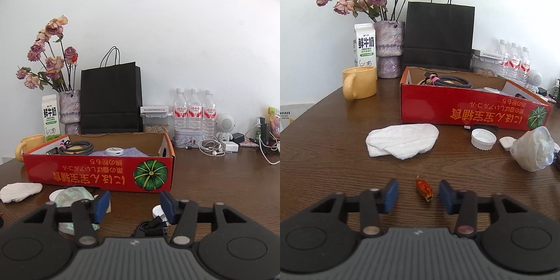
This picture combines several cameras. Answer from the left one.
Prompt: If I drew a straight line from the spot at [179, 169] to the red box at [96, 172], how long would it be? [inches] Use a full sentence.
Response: The Euclidean distance from the spot at [179, 169] to the red box at [96, 172] measures 8.2 inches.

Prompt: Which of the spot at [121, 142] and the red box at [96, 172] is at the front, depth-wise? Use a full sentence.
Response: Of the spot at [121, 142] and the red box at [96, 172], the one in front from the camera's view is the red box at [96, 172].

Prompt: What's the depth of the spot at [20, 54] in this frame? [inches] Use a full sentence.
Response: The spot at [20, 54] lies at roughly 30.6 inches from the camera.

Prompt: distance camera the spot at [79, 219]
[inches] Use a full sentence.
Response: The camera sees the spot at [79, 219] at a depth of 2.6 inches.

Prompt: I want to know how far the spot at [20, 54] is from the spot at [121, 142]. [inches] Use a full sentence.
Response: From the spot at [20, 54] to the spot at [121, 142] it is 41.3 inches.

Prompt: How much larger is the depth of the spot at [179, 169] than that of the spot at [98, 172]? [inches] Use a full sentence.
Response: From the viewpoint, the spot at [179, 169] is farther than the spot at [98, 172] by approximately 4.3 inches.

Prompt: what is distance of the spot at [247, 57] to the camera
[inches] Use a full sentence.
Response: The camera is separated from the spot at [247, 57] by 22.3 inches.

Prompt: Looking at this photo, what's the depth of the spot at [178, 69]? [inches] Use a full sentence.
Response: As far as I can tell, the spot at [178, 69] is 25.6 inches from the camera.

